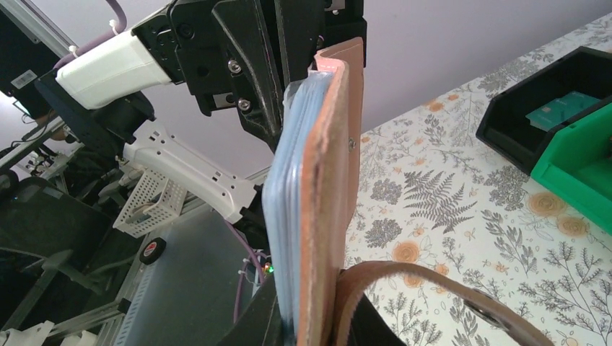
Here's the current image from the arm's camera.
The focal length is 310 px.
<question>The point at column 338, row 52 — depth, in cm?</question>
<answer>Around 16.8cm.</answer>
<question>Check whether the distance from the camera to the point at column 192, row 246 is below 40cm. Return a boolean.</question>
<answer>False</answer>
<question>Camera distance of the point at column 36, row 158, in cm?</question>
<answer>Around 293.3cm.</answer>
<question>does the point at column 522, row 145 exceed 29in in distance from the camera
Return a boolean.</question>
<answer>False</answer>
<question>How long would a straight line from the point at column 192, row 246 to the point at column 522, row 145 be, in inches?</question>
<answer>Around 28.5in.</answer>
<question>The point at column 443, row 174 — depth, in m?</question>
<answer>Around 0.530m.</answer>
